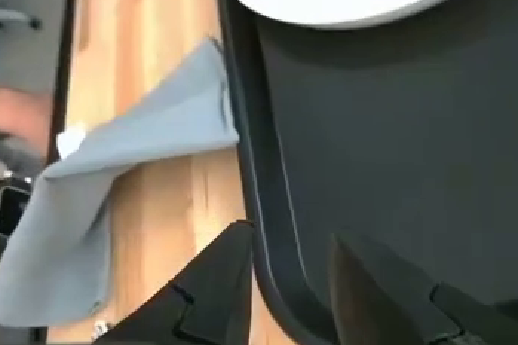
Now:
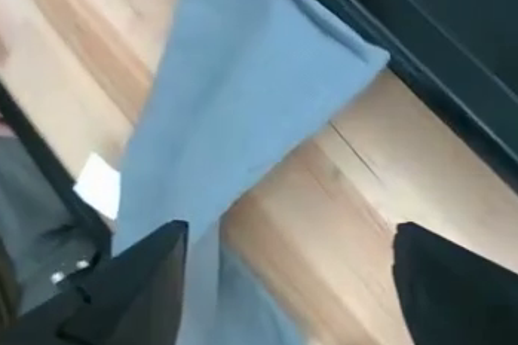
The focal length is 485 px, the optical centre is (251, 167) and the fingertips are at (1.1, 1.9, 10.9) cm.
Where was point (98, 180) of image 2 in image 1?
[73, 135]
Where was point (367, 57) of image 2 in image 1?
[228, 133]
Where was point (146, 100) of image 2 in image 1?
[128, 106]
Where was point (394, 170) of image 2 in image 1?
[217, 216]
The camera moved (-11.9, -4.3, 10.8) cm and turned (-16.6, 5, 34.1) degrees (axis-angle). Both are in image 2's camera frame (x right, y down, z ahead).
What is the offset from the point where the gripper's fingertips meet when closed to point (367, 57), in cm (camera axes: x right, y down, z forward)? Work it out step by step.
Match in image 1: (228, 133)
Lens distortion: small
Corrected for the turn = (228, 133) rotated by (16.6, -5, -34.1) degrees = (126, 26)
Disparity in x = 126 - 367 = -241 px
Pixels from centre = 126 - 251 = -125 px
Depth = (focal length × move right - pixels from centre × move ahead) / disparity = (485 × (-11.9) - (-125) × 10.8) / (-241) = (-5771.5 - (-1350)) / (-241) = -4421.5 / (-241) = 18.3 cm
Right of the camera = (x - centre x) × depth / focal length = (367 - 251) × 18.3 / 485 = 4.4 cm
Down from the camera = (y - centre y) × depth / focal length = (57 - 167) × 18.3 / 485 = -4.2 cm
From the fingertips = (right, down, depth) - fingertips = (4.4, -4.2, 18.3) - (1.1, 1.9, 10.9) = (3.3, -6.1, 7.4) cm
Would closing now pinch that exact spot? no
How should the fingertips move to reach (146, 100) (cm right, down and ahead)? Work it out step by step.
Match in image 1: (128, 106)
Lens distortion: small
Corrected for the turn = (128, 106) rotated by (16.6, -5, -34.1) degrees = (18, 62)
Disparity in x = 18 - 146 = -128 px
Pixels from centre = 18 - 251 = -233 px
Depth = (focal length × move right - pixels from centre × move ahead) / disparity = (485 × (-11.9) - (-233) × 10.8) / (-128) = (-5771.5 - (-2516.4)) / (-128) = -3255.1 / (-128) = 25.4 cm
Right of the camera = (x - centre x) × depth / focal length = (146 - 251) × 25.4 / 485 = -5.5 cm
Down from the camera = (y - centre y) × depth / focal length = (100 - 167) × 25.4 / 485 = -3.5 cm
From the fingertips = (right, down, depth) - fingertips = (-5.5, -3.5, 25.4) - (1.1, 1.9, 10.9) = (-6.6, -5.4, 14.5) cm
Would closing now pinch that exact spot? no
